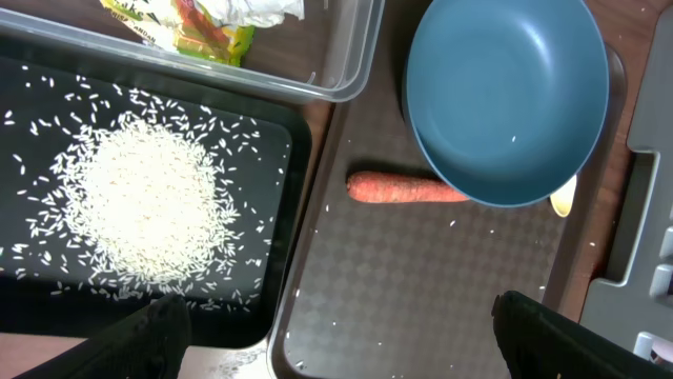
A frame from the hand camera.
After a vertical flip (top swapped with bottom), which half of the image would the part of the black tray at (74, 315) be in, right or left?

left

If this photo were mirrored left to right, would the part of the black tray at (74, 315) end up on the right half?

yes

